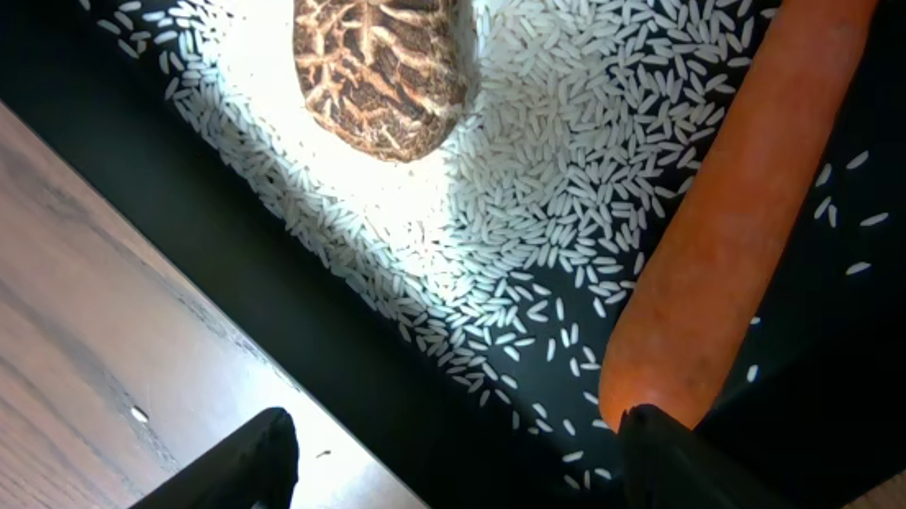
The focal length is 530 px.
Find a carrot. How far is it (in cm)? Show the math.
Position in the image: (687, 316)
Endpoints: (702, 168), (797, 212)
Size in the image = √((797 − 702)² + (212 − 168)²) = 105 px
Real size ≈ 2.4 cm
Depth = focal length × real size / size in the image = 530 × 2.4 / 105 = 12.1 cm
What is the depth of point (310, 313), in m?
0.149
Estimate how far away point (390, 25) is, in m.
0.120
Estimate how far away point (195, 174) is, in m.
0.150
